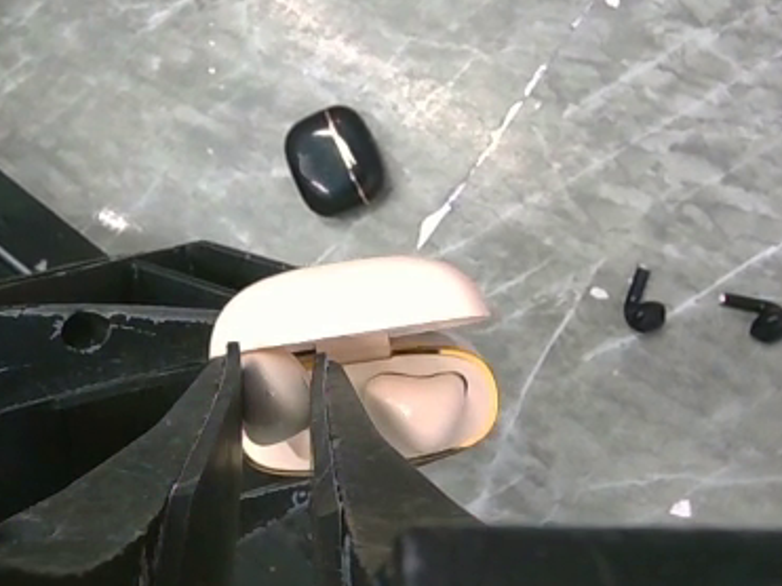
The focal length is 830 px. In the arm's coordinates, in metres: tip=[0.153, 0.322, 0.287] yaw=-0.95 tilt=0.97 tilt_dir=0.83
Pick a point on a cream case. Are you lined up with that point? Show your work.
Cream case: at (435, 405)
Going straight down, the gripper lands at: (278, 376)
Gap right in the picture ≈ 0.026 m
Gap up in the picture ≈ -0.006 m
Picture right, in the arm's axes = (cos(yaw), sin(yaw)) = (cos(-0.95), sin(-0.95)) = (0.582, -0.813)
Picture up, in the arm's axes = (-sin(yaw), cos(yaw)) = (0.813, 0.582)
Move = gap right · picture right + gap up · picture up = 0.026 · (0.582, -0.813) + (-0.006) · (0.813, 0.582) = (0.010, -0.025) m
New position = tip + move = (0.153, 0.322) + (0.010, -0.025) = (0.163, 0.297) m
Distance to move = √(0.010² + (-0.025)²) = 0.027 m
Lined up (within 0.02 m)? 0.027 ≥ 0.02, so no
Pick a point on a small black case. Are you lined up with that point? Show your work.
Small black case: at (334, 163)
Going straight down, the gripper lands at: (278, 376)
Gap right in the picture ≈ -0.058 m (measured in the arm's xy plane; from this camera angle, the point appears right of the landing spot)
Gap up in the picture ≈ 0.089 m
Picture right, in the arm's axes = (cos(yaw), sin(yaw)) = (cos(-0.95), sin(-0.95)) = (0.582, -0.813)
Picture up, in the arm's axes = (-sin(yaw), cos(yaw)) = (0.813, 0.582)
Move = gap right · picture right + gap up · picture up = -0.058 · (0.582, -0.813) + 0.089 · (0.813, 0.582) = (0.039, 0.099) m
New position = tip + move = (0.153, 0.322) + (0.039, 0.099) = (0.192, 0.421) m
Distance to move = √(0.039² + 0.099²) = 0.106 m
Lined up (within 0.02 m)? 0.106 ≥ 0.02, so no
